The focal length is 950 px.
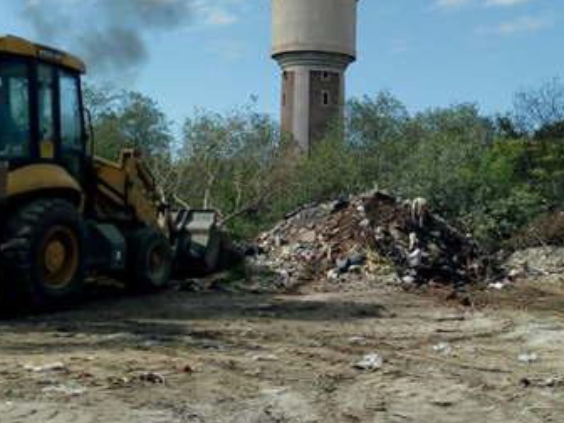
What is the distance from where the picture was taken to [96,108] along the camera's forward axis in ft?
102

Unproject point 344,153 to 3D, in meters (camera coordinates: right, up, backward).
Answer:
(1.77, 1.63, -26.67)

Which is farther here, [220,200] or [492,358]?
[220,200]

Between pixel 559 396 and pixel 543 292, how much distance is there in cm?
759

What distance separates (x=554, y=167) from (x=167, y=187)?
1040cm

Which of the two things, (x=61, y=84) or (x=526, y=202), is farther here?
(x=526, y=202)

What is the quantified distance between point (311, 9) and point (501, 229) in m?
20.9

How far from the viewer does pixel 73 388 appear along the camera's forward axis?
6.73 meters

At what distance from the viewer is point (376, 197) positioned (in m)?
16.5

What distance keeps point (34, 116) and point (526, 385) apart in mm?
6274

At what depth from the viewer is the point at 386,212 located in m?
16.0

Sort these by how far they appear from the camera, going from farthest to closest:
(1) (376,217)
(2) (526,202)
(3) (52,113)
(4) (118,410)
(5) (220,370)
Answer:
(2) (526,202)
(1) (376,217)
(3) (52,113)
(5) (220,370)
(4) (118,410)

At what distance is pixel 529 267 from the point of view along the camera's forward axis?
686 inches

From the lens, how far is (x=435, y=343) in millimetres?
9128

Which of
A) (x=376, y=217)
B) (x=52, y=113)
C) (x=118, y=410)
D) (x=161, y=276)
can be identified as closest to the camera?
(x=118, y=410)

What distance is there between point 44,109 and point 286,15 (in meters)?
29.9

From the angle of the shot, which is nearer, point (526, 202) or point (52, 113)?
point (52, 113)

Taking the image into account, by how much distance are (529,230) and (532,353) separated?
11629 millimetres

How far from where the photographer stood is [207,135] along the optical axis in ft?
85.6

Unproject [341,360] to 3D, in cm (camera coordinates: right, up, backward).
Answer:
(51, -126, -813)

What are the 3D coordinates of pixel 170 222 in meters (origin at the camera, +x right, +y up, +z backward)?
(-1.64, -0.16, -14.28)

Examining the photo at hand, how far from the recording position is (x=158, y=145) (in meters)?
28.3

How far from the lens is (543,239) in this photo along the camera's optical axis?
64.5 feet
